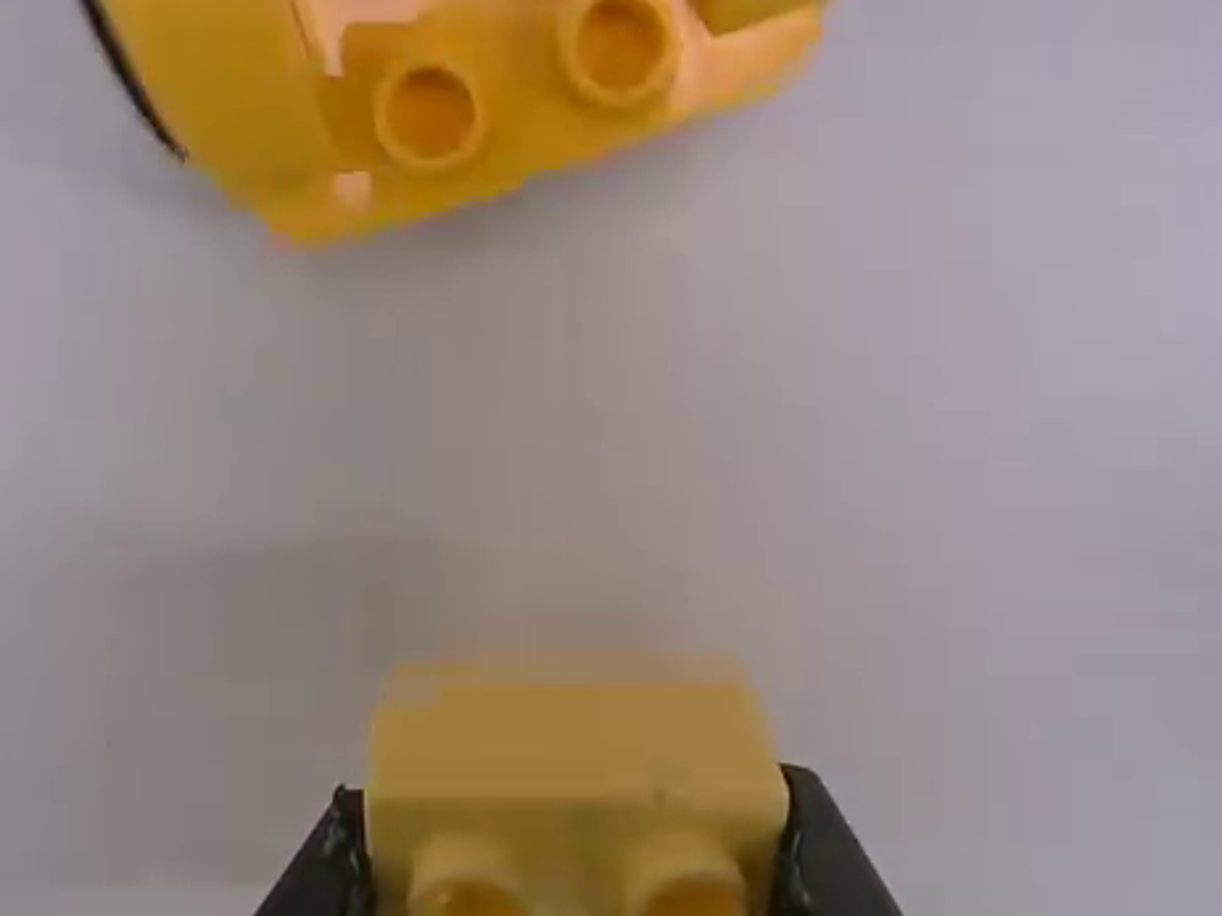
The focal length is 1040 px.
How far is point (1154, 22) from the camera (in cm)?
10.4
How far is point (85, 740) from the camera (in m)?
0.127
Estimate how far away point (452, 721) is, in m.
0.087
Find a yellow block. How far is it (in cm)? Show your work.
Pixel: (576, 819)
Edge pixels: (376, 879), (769, 879)
Span in the image = 769 − 376 = 393 px
Actual span ≈ 2.9 cm
Depth = focal length × actual span ÷ span in the image = 1040 × 2.9 ÷ 393 = 7.7 cm
